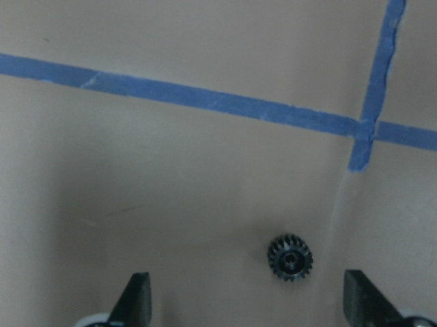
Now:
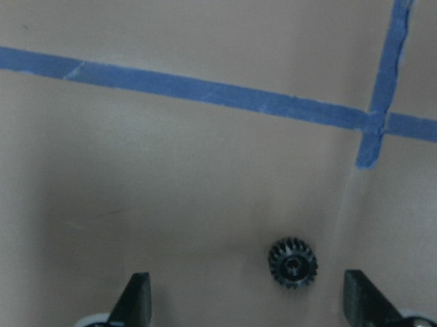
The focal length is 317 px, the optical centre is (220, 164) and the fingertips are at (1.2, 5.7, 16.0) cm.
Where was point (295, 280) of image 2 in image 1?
[292, 273]
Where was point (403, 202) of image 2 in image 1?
[391, 203]
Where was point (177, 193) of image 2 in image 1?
[183, 193]
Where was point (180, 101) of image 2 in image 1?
[188, 109]
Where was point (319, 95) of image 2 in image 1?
[315, 105]
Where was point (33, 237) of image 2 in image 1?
[48, 233]
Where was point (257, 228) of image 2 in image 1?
[257, 225]
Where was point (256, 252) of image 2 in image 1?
[256, 247]
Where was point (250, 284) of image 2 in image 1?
[251, 277]
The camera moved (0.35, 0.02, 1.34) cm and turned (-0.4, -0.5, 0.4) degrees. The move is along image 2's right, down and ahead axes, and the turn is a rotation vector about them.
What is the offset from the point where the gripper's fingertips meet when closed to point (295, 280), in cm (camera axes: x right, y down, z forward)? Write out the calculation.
Match in image 1: (292, 273)
Lens distortion: small, but the point shifts too little to triangulate reliably
Estimated depth: about 15.1 cm
Right of the camera = (x - centre x) * depth / focal length = (295 - 220) * 15.1 / 317 = 3.6 cm
Down from the camera = (y - centre y) * depth / focal length = (280 - 164) * 15.1 / 317 = 5.5 cm
From the fingertips = (right, down, depth) - fingertips = (3.6, 5.5, 15.1) - (1.2, 5.7, 16.0) = (2.4, -0.2, -0.9) cm
Between the fingers? maybe
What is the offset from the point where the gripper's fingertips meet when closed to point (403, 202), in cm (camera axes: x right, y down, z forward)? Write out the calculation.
Match in image 1: (391, 203)
Lens distortion: small
Without the rotation = (391, 203) rotated by (0.4, 0.5, -0.4) degrees = (395, 200)
Parallax in x = 395 - 403 = -8 px, too small to triangulate
Estimated depth: about 15.1 cm
Right of the camera = (x - centre x) * depth / focal length = (403 - 220) * 15.1 / 317 = 8.7 cm
Down from the camera = (y - centre y) * depth / focal length = (202 - 164) * 15.1 / 317 = 1.8 cm
From the fingertips = (right, down, depth) - fingertips = (8.7, 1.8, 15.1) - (1.2, 5.7, 16.0) = (7.5, -3.9, -0.9) cm
Between the fingers? no
